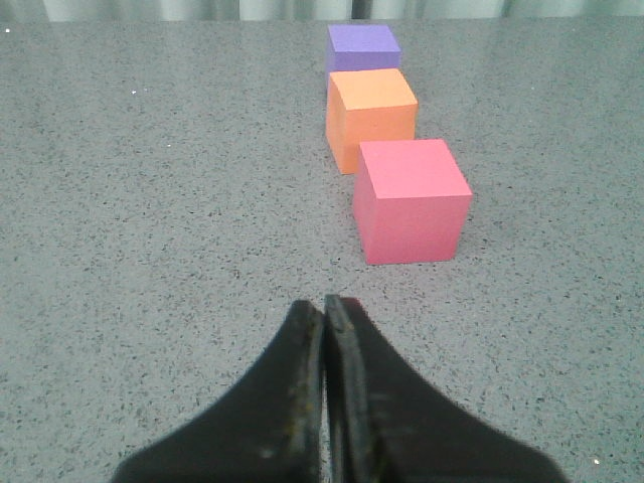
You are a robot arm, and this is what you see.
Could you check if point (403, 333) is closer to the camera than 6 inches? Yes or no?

no

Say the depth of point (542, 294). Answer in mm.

It's about 323 millimetres away.

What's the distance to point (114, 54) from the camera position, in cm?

Estimated at 54.8 centimetres.

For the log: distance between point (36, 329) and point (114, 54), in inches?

Around 14.3 inches.

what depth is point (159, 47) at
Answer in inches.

Depth: 22.3 inches.

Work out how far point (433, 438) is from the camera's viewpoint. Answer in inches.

2.4 inches or so.

